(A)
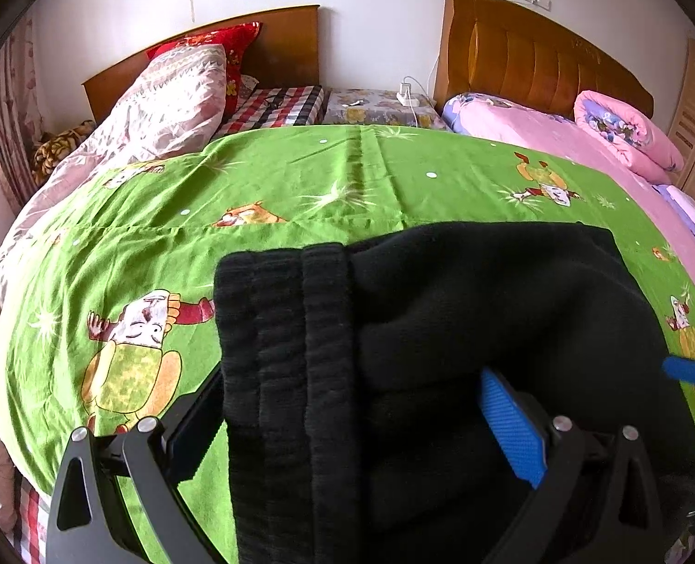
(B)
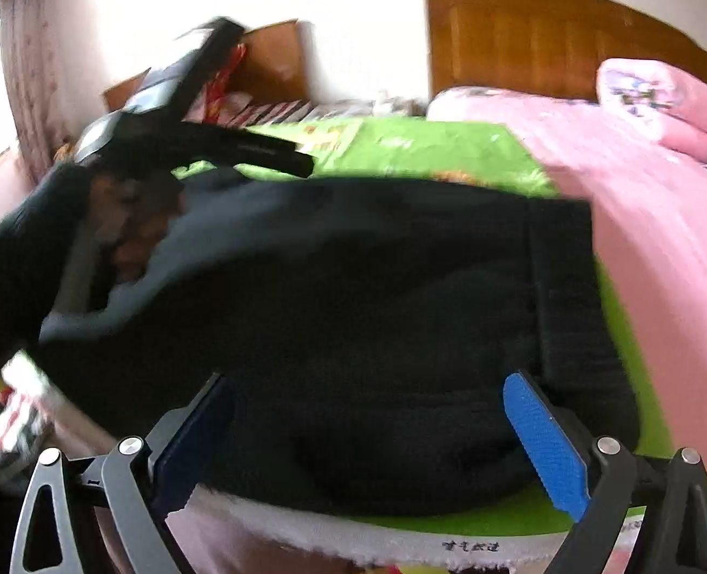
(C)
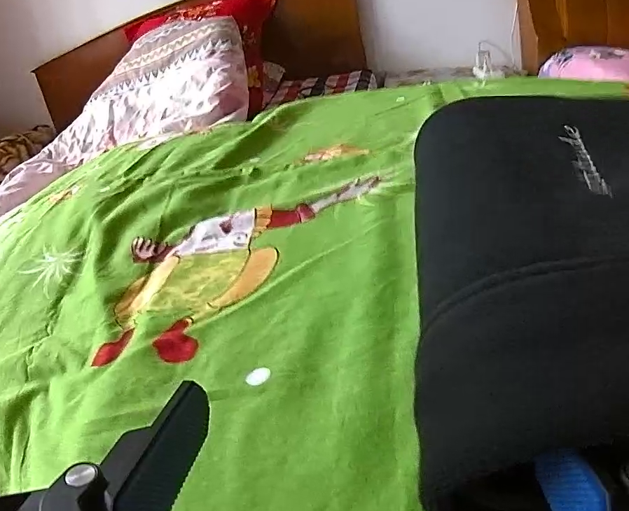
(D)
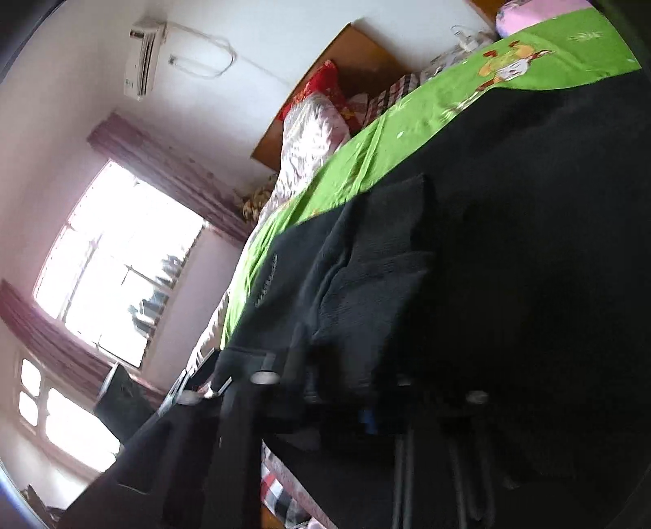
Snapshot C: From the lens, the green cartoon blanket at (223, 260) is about 10.1 inches away.
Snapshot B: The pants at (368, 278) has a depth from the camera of 7.1 inches.
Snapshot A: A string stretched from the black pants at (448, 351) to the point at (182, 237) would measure 9.6 inches.
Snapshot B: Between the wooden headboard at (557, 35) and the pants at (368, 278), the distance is 63.7 inches.
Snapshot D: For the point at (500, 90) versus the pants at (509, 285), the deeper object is the point at (500, 90).
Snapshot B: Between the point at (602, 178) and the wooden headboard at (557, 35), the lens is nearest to the point at (602, 178).
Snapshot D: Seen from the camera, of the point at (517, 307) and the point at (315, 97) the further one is the point at (315, 97).
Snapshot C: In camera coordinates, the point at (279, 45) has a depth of 59.4 inches.
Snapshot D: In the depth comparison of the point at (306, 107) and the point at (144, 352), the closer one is the point at (306, 107).
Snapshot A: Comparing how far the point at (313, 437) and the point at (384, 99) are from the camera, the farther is the point at (384, 99).
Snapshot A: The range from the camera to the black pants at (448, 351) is 3.8 inches.
